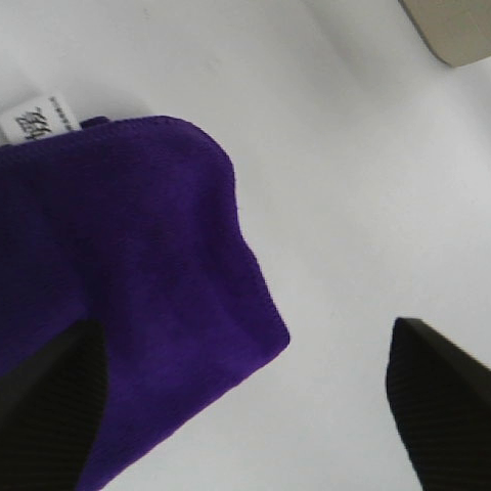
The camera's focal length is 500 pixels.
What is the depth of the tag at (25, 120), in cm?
20.1
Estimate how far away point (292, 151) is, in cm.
29.3
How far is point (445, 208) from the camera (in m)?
0.363
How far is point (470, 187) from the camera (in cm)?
38.3
